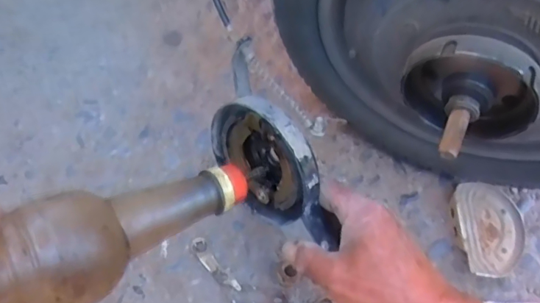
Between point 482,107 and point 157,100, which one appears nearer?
point 482,107

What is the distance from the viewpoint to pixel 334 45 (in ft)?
1.379

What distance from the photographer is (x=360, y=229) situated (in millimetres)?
329

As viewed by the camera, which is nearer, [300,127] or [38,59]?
[300,127]

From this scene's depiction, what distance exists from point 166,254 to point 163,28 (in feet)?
0.944

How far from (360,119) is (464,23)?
18.3cm

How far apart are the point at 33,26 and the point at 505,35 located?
55.2 cm

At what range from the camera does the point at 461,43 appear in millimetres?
313

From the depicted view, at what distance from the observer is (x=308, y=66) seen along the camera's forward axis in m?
0.456

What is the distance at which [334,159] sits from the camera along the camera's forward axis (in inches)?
20.80

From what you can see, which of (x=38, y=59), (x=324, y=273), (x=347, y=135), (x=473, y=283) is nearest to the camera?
(x=324, y=273)

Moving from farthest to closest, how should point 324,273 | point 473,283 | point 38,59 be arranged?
point 38,59, point 473,283, point 324,273

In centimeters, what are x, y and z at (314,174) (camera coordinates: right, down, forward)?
(3.2, 1.7, 34.6)

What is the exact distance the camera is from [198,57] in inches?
23.28

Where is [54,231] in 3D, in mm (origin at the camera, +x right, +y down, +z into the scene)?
(-117, 43, 260)

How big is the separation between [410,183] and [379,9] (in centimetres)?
22.8

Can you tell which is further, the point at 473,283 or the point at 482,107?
the point at 473,283

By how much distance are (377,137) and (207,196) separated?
240mm

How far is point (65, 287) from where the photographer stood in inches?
10.36

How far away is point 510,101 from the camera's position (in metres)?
0.343

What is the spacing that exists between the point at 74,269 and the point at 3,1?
0.518 meters

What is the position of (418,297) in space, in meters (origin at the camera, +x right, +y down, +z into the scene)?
(0.094, 0.092, 0.303)

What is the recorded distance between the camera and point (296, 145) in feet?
1.108
